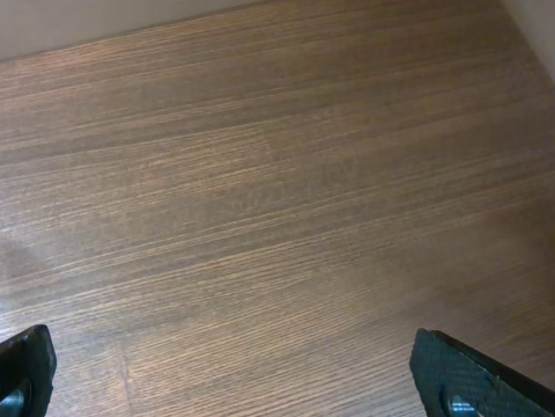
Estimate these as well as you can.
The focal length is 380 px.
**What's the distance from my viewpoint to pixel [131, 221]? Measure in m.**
about 0.317 meters

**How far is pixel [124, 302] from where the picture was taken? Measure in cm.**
about 29.5 centimeters

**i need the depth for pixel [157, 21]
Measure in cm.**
about 38.1 centimeters

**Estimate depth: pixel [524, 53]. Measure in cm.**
about 44.4 centimeters

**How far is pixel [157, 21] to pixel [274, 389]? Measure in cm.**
about 37.0 centimeters

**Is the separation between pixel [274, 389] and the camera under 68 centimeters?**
yes

